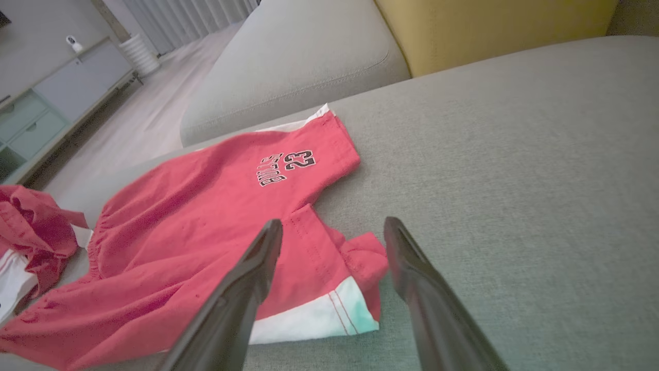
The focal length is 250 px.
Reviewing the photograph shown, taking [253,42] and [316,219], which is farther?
[253,42]

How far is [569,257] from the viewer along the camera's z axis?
5.89 inches

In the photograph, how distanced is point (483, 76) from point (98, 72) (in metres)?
3.10

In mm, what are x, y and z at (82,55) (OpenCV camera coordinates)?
(-2106, -1288, 2039)

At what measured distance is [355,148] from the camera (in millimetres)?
267

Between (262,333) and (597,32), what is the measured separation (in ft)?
2.06

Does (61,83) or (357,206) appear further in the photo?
(61,83)

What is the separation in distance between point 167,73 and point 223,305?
3.28m

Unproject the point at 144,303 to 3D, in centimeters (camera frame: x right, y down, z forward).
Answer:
(-13.8, 7.2, 18.6)

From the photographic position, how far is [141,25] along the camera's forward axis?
123.16 inches

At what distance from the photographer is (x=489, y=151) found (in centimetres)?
21.4

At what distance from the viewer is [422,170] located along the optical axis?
0.22m

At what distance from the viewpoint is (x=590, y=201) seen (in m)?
0.17

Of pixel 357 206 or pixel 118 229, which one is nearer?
pixel 357 206

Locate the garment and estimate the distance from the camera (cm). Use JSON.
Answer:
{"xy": [206, 227], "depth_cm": 23.3}

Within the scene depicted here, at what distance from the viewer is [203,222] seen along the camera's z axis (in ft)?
0.78

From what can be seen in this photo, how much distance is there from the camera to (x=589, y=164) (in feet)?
0.59

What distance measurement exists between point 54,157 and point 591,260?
306.7 cm
